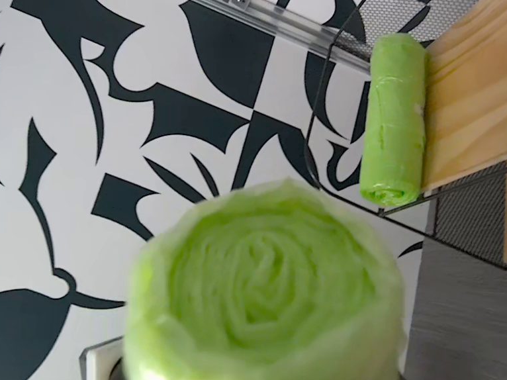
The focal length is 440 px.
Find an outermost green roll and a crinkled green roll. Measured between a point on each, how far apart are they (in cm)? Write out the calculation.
Outermost green roll: pixel (395, 98), depth ≈ 38.8 cm
Crinkled green roll: pixel (271, 272), depth ≈ 7.7 cm
Gap in the image plane ≈ 12.3 cm
Depth gap = 38.8 - 7.7 = 31.1 cm
Straight-line distance = sqrt(gap in the image plane^2 + depth gap^2) = sqrt(12.3^2 + 31.1^2) = 33.4 cm
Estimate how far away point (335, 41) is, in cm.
71.9
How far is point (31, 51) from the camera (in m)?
0.644
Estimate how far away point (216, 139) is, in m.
0.675
